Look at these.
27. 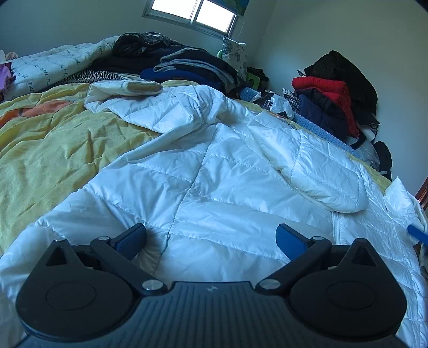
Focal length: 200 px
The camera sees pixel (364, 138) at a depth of 4.4ft.
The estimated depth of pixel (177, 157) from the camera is 0.7ft.
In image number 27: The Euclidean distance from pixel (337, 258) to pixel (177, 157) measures 0.6ft.
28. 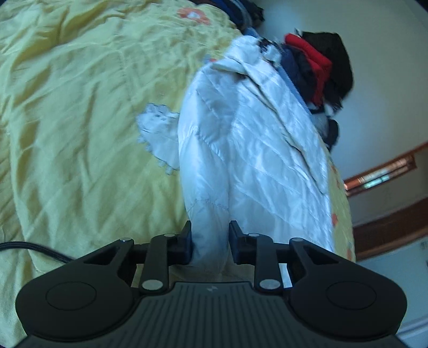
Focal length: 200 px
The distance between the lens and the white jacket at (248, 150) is 0.9ft.
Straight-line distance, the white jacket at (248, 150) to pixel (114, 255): 0.7ft.
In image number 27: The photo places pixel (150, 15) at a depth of 4.4ft.
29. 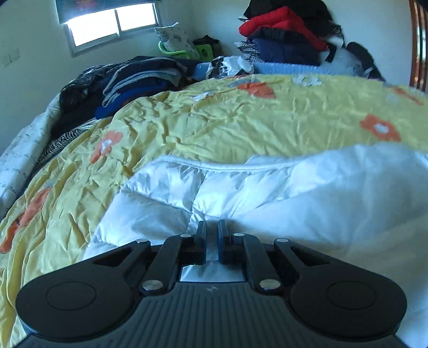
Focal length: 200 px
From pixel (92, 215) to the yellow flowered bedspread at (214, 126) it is 0.8ft.
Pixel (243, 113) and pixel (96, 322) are 1.2ft apart.
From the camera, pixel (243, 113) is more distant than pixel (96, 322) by 1.1ft.
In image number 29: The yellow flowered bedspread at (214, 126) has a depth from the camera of 1.1ft.
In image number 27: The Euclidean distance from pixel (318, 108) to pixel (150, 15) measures 5.5ft.
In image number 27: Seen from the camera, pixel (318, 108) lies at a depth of 4.1ft.
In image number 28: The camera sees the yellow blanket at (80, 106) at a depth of 0.4ft.
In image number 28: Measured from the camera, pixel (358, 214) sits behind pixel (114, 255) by 10.0ft.
